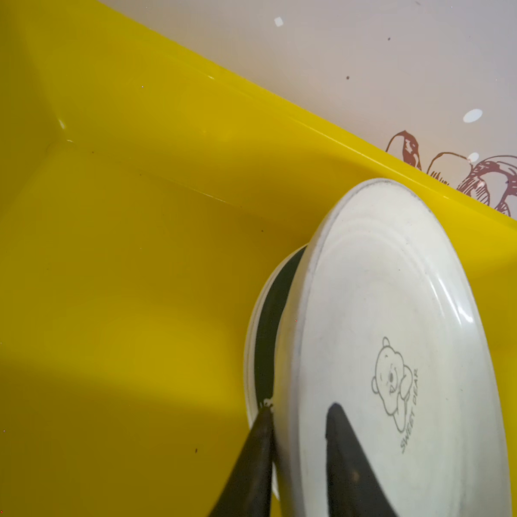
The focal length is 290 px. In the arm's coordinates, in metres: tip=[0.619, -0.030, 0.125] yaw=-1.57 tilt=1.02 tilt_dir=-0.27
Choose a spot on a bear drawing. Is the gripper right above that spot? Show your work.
Bear drawing: pixel (390, 379)
Spot straight below the gripper: (231, 422)
Offset right in the image: about 0.067 m
Offset up in the image: about 0.018 m
Image right, in the arm's axes = (cos(yaw), sin(yaw)) = (cos(-1.57), sin(-1.57)) = (0.001, -1.000)
Image up, in the arm's axes = (-sin(yaw), cos(yaw)) = (1.000, 0.001)
Move = offset right * image right + offset up * image up = 0.067 * (0.001, -1.000) + 0.018 * (1.000, 0.001) = (0.018, -0.067) m
Target = tip + move = (0.619, -0.030) + (0.018, -0.067) = (0.637, -0.097) m
Distance to move = sqrt(0.018^2 + (-0.067)^2) = 0.069 m
Lined up (within 0.02 m)? 0.069 >= 0.02, so no
